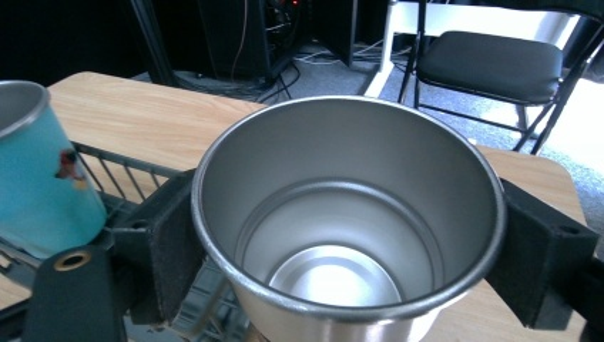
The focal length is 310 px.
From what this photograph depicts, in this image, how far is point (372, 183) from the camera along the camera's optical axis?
11.8cm

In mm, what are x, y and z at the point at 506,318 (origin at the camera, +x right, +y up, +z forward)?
(157, -113, 235)

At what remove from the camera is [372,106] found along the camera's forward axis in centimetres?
10.0

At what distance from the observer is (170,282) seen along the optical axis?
0.07 meters

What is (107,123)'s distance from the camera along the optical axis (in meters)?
0.46

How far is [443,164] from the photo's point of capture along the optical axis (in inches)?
3.65

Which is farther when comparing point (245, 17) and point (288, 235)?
point (245, 17)

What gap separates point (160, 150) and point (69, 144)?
19.2 cm

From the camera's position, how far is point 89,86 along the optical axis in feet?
1.82

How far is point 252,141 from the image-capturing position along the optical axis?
0.318 ft

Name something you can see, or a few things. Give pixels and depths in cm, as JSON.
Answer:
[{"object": "teal cup", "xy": [39, 177], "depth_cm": 19.4}, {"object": "steel cup", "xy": [349, 214], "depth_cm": 12.7}]

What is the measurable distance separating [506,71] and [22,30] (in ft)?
5.35

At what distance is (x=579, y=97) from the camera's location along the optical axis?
1562 mm

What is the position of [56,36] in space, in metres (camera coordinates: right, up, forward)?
(-0.979, 0.536, 1.227)

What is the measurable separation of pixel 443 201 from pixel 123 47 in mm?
1784

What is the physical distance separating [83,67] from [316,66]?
1.23m

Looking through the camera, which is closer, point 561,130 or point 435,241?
point 435,241

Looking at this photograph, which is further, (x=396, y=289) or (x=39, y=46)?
(x=39, y=46)
